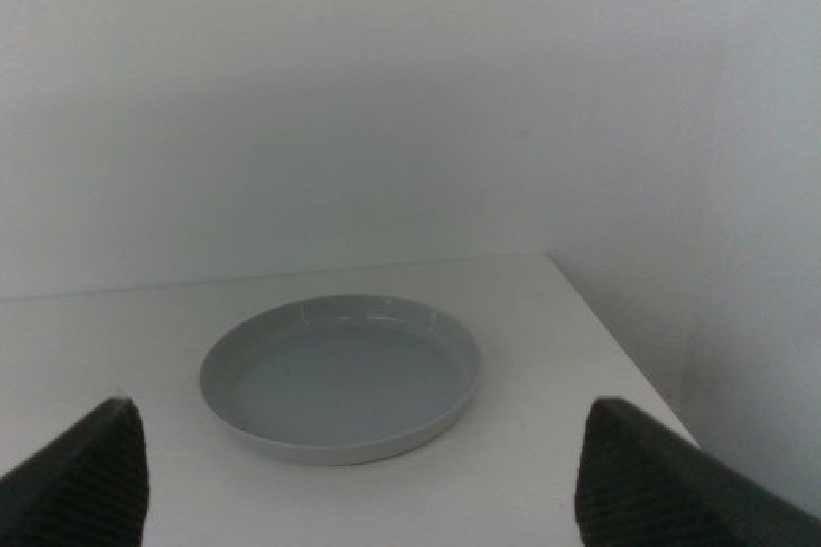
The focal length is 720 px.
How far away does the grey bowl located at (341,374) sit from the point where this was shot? 49.1 centimetres
